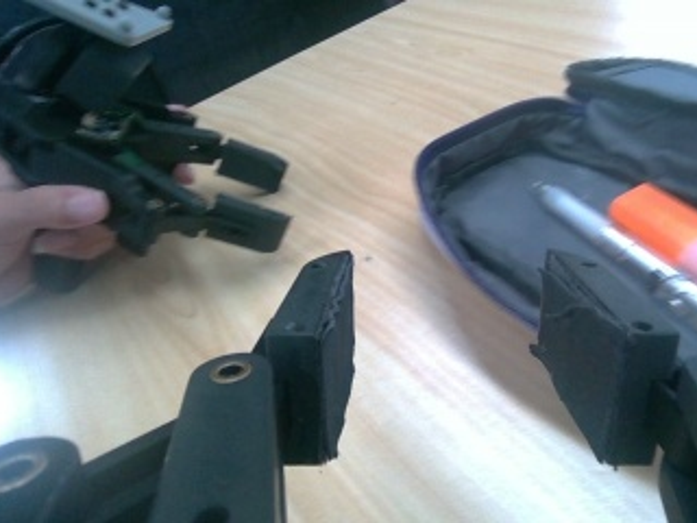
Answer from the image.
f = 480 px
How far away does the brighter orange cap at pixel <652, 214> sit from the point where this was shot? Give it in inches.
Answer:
Approx. 8 inches.
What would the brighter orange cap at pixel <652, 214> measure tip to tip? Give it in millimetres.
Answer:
Approx. 36 millimetres.
